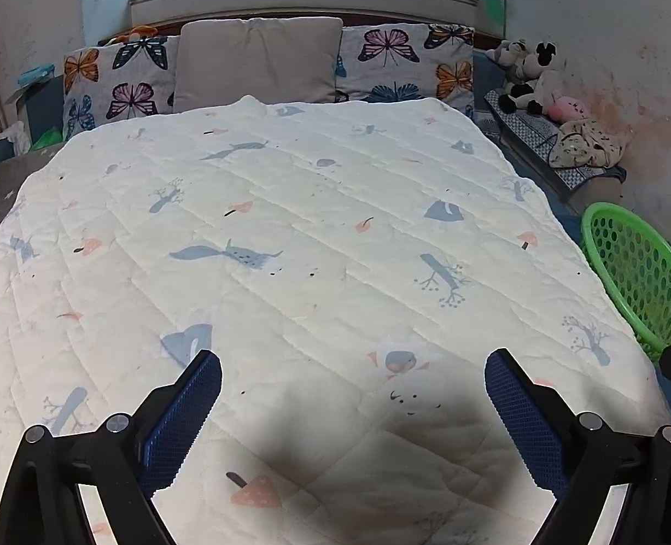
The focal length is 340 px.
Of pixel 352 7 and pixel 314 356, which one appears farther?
pixel 352 7

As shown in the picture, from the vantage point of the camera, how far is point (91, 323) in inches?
9.05

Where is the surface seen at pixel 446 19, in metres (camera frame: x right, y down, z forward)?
(0.660, -1.531, 1.537)

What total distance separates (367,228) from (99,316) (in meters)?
0.262

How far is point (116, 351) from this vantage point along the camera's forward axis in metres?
0.217

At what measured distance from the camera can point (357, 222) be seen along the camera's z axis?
0.328 m

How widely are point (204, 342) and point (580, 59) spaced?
1.535 meters

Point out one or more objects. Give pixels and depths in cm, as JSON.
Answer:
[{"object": "plain beige cushion", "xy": [256, 63], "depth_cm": 95.9}, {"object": "white quilted blanket", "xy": [297, 242], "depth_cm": 30.4}]

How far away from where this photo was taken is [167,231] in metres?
0.309

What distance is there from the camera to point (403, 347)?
0.236m

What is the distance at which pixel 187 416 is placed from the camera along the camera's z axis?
84mm

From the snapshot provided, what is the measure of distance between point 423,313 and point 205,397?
0.194 metres

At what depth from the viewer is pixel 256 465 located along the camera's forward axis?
0.174 m

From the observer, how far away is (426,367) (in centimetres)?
22.5

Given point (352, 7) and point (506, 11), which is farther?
point (352, 7)

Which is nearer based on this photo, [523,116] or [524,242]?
[524,242]

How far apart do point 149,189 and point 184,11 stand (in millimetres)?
1781

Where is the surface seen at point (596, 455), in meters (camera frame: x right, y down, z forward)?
(0.057, 0.042, 0.050)
